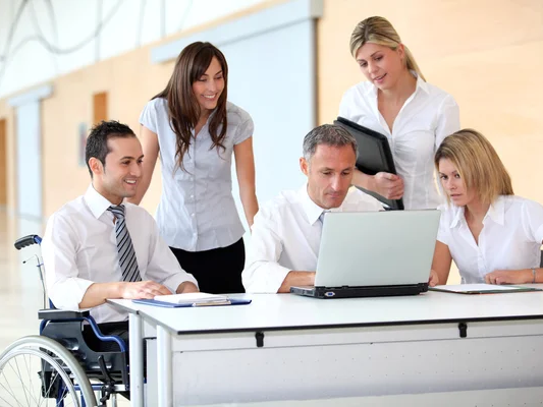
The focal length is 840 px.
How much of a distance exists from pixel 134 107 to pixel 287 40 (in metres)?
5.49

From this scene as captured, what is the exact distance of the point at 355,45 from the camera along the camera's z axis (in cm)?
382

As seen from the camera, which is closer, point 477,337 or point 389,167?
point 477,337

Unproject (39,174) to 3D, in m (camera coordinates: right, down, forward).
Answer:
(-5.42, -0.68, 19.66)

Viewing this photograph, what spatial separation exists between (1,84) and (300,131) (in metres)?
16.3

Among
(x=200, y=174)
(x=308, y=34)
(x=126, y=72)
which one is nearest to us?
(x=200, y=174)

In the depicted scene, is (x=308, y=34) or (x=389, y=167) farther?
(x=308, y=34)

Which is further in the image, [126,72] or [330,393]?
[126,72]

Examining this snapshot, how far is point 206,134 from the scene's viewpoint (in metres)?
3.87

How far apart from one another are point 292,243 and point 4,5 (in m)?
20.8

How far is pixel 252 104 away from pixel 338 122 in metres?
5.85

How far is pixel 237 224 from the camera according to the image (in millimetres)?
4027

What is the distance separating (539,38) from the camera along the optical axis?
19.2 ft

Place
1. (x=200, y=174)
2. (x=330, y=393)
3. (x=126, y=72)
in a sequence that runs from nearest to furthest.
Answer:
1. (x=330, y=393)
2. (x=200, y=174)
3. (x=126, y=72)

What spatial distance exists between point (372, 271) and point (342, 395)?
581mm

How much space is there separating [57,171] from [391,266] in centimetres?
1648

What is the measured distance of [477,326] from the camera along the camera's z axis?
7.67 ft

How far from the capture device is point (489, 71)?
20.8 feet

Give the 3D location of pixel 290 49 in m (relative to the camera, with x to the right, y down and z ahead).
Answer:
(0.20, -1.62, 8.85)

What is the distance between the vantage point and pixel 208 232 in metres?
3.93

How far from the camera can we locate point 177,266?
3.34 meters

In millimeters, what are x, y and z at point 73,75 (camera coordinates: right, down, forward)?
(-4045, -2617, 17243)

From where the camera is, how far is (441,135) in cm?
386
